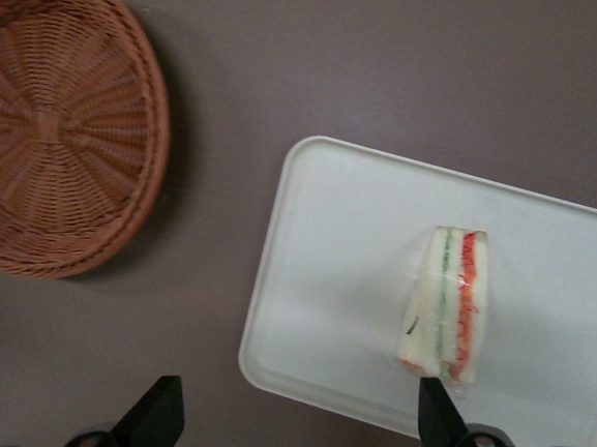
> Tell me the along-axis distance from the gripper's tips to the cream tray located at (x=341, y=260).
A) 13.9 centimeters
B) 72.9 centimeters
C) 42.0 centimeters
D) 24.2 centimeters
D
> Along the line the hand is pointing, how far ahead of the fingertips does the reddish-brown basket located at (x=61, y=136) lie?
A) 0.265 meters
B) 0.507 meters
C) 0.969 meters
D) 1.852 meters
A
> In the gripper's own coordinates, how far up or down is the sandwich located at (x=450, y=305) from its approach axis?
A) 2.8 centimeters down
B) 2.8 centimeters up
A
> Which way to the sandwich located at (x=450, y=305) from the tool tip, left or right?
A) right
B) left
A
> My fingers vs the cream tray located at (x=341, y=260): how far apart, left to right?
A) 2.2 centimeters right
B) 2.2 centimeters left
A
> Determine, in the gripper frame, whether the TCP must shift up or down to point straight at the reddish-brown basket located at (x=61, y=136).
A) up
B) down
A
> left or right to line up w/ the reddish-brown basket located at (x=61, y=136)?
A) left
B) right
A
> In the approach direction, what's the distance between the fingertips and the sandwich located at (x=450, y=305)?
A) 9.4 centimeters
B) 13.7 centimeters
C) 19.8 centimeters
C
